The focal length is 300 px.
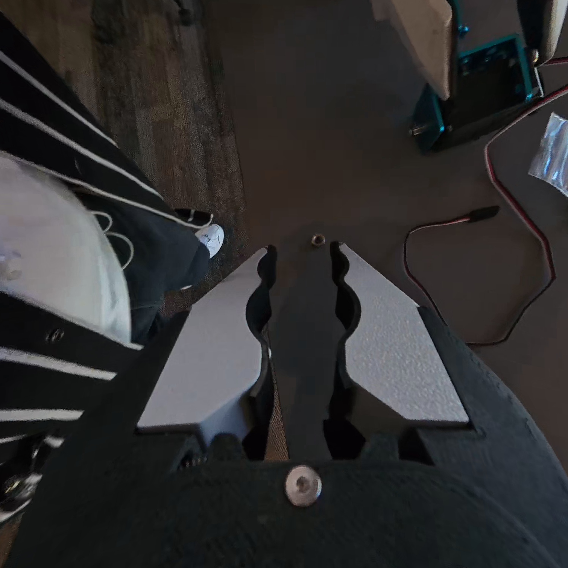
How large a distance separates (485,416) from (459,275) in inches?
4.22

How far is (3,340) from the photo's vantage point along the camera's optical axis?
0.107m

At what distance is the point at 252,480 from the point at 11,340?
103 millimetres

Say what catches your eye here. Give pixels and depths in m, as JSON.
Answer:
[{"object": "small nut", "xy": [316, 239], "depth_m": 0.161}]

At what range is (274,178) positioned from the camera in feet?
0.553

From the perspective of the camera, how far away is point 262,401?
0.076m

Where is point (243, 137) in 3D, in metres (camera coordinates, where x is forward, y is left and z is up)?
(0.174, 0.022, 0.085)

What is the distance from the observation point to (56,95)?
164 mm

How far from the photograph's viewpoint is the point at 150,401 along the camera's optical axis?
71 millimetres

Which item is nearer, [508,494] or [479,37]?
[508,494]

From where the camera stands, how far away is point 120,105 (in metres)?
1.420

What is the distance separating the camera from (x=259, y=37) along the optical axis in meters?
0.184

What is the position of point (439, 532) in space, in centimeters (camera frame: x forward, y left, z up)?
(4.4, -2.3, -3.7)

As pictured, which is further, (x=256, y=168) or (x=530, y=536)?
(x=256, y=168)

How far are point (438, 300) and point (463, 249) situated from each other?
0.031m

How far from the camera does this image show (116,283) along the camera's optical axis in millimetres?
154
